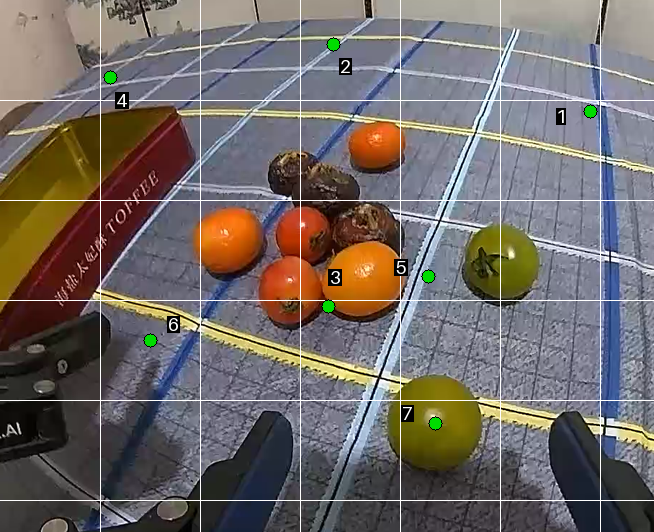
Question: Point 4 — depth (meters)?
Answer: I'd say 0.631m.

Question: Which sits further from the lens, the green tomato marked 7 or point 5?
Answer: That would be point 5.

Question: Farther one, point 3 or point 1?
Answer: Looks like point 1.

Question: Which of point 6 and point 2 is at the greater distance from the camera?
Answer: The farther one is point 2.

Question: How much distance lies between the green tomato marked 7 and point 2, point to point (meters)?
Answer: My estimate is 0.499m.

